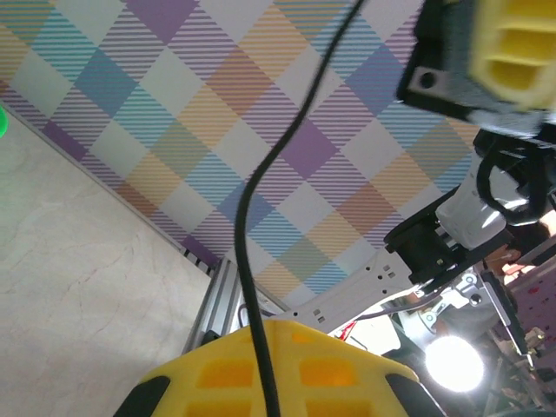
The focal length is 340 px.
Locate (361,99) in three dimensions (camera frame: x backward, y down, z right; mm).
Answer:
(-610, -197, 159)

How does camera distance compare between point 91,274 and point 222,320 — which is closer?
point 91,274

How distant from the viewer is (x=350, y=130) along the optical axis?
2.082 ft

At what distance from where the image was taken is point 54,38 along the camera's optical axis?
593 millimetres

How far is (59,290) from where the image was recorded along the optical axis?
42.7 centimetres

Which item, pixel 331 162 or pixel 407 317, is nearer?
pixel 331 162

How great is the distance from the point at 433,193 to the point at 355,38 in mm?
331

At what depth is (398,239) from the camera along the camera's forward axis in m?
0.431

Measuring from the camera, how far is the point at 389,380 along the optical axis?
0.200 ft

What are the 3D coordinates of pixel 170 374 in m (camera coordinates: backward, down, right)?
(-0.064, 0.031, -0.019)

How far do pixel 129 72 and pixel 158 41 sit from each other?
0.257 ft

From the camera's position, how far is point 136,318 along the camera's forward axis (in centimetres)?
48.5

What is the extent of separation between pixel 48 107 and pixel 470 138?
2.617ft

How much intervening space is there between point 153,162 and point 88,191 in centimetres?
14.2

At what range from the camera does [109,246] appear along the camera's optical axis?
21.06 inches

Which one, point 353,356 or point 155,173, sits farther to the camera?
point 155,173

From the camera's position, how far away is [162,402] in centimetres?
5.6

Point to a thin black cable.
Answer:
(241,217)
